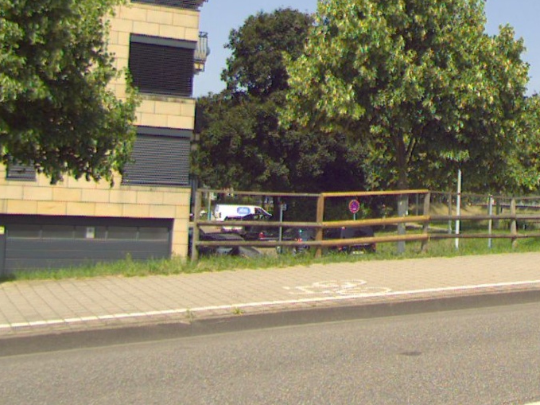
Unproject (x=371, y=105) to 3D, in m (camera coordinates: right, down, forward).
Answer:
(1.87, -1.71, 14.20)

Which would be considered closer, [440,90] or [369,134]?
[440,90]

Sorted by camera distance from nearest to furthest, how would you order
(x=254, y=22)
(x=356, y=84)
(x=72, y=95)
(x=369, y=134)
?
1. (x=72, y=95)
2. (x=356, y=84)
3. (x=369, y=134)
4. (x=254, y=22)

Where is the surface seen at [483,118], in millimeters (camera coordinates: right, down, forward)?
(4478, -1680, 15881)

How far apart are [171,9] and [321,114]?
10.8 m

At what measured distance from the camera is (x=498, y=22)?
14.7 metres

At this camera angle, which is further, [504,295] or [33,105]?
[33,105]

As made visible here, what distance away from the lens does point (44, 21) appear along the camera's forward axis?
38.5 feet

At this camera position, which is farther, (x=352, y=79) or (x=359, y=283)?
(x=352, y=79)

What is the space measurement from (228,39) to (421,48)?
3692 cm

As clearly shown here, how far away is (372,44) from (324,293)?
6168 millimetres

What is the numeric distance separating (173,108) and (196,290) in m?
15.7

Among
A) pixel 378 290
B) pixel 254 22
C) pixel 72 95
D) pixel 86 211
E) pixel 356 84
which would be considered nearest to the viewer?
pixel 378 290

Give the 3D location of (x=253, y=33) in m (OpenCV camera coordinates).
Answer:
(-0.91, -9.73, 46.75)

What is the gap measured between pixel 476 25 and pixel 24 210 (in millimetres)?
14564

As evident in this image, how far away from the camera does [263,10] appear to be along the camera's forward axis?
47.7m

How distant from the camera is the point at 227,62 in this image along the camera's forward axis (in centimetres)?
4854

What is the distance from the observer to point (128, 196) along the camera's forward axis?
24.3 m

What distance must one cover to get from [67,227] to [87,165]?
1140 centimetres

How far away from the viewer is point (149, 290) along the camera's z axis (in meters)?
9.19

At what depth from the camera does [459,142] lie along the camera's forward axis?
14884 mm

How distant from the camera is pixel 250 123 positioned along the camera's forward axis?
45.0 m

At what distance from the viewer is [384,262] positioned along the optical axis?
11.5 m
